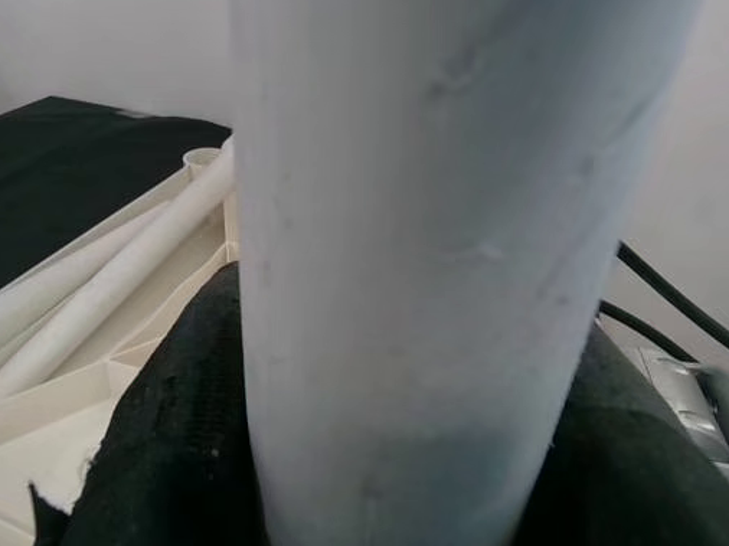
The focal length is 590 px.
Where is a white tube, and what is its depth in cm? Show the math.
Position in the image: (130, 268)
Edge pixels: (96, 274), (122, 300)
Apparent size = √((122 − 96)² + (300 − 274)²) = 37 px
True size ≈ 2.9 cm
Distance = focal length × true size / apparent size = 590 × 2.9 / 37 = 46.2 cm
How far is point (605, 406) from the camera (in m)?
0.064
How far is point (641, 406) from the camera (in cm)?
6.5
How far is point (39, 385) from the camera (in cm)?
37.0
